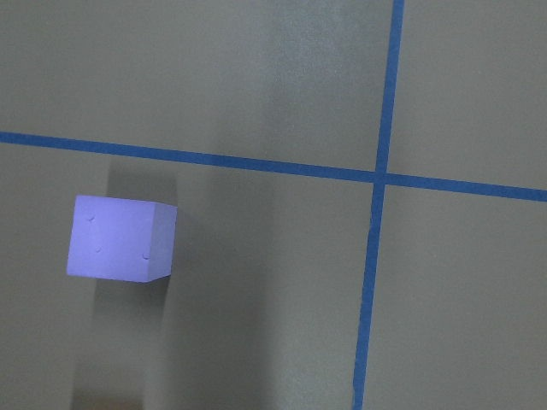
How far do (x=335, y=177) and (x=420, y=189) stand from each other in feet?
0.246

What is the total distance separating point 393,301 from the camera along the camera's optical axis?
342 millimetres

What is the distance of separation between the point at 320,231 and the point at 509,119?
19.6 centimetres

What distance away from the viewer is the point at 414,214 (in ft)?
1.136

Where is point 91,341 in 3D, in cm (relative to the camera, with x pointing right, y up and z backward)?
(-16.1, -12.2, -34.8)

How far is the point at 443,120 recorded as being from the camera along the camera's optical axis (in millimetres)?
351

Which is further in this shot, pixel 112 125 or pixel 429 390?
pixel 112 125

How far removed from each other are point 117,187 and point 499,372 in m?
0.371

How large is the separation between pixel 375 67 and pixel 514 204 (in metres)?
0.171

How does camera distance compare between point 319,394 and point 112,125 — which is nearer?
point 319,394

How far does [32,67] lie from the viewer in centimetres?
36.7

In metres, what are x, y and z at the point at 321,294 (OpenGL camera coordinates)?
(0.042, -0.079, -0.344)

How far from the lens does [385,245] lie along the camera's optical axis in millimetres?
345

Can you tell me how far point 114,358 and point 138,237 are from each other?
13.0cm

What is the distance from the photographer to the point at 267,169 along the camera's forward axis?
35.3 cm

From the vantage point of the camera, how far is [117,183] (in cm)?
35.7

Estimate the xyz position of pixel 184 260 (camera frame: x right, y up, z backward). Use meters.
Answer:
(-0.079, -0.051, -0.350)

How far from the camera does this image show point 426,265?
34.3cm

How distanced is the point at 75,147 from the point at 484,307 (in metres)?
0.390

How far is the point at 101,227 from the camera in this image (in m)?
0.294
